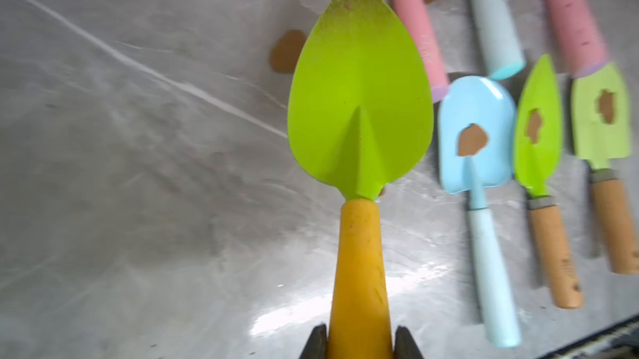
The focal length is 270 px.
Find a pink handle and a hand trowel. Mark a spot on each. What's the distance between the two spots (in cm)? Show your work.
Pink handle: pixel (581, 41), depth ≈ 21.9 cm
Hand trowel: pixel (539, 110), depth ≈ 23.7 cm
Gap in the image plane ≈ 5.3 cm
Depth gap = 23.7 - 21.9 = 1.8 cm
Straight-line distance = √(gap in the image plane² + depth gap²) = √(5.3² + 1.8²) = 5.6 cm
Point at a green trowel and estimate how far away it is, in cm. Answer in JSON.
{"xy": [361, 118], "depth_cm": 13.0}
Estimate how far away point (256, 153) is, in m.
0.189
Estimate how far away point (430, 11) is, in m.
0.218
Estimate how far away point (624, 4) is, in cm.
27.0
